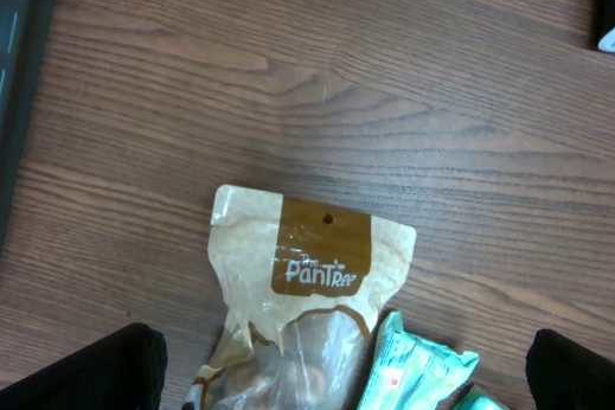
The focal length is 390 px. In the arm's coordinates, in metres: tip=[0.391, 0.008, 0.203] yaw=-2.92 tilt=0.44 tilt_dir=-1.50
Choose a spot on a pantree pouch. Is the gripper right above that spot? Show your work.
Pantree pouch: at (311, 258)
Spot straight below the gripper: (322, 257)
Error right in the image ≈ -0.007 m
Error up in the image ≈ 0.000 m
Image right, in the arm's axes = (cos(yaw), sin(yaw)) = (cos(-2.92), sin(-2.92)) = (-0.976, -0.220)
Image up, in the arm's axes = (-sin(yaw), cos(yaw)) = (0.220, -0.976)
Move = error right * image right + error up * image up = -0.007 * (-0.976, -0.220) + 0.000 * (0.220, -0.976) = (0.007, 0.002) m
Target = tip + move = (0.391, 0.008) + (0.007, 0.002) = (0.398, 0.010) m
Length of the move = sqrt(0.007^2 + 0.002^2) = 0.007 m
Lined up (within 0.02 m)? 0.007 < 0.02, so yes
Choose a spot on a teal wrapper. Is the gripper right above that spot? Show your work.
Teal wrapper: at (485, 405)
Spot straight below the gripper: (322, 257)
Error right in the image ≈ 0.125 m
Error up in the image ≈ -0.116 m
Image right, in the arm's axes = (cos(yaw), sin(yaw)) = (cos(-2.92), sin(-2.92)) = (-0.976, -0.220)
Image up, in the arm's axes = (-sin(yaw), cos(yaw)) = (0.220, -0.976)
Move = error right * image right + error up * image up = 0.125 * (-0.976, -0.220) + (-0.116) * (0.220, -0.976) = (-0.148, 0.086) m
Target = tip + move = (0.391, 0.008) + (-0.148, 0.086) = (0.243, 0.094) m
Length of the move = sqrt((-0.148)^2 + 0.086^2) = 0.171 m
Lined up (within 0.02 m)? 0.171 >= 0.02, so no
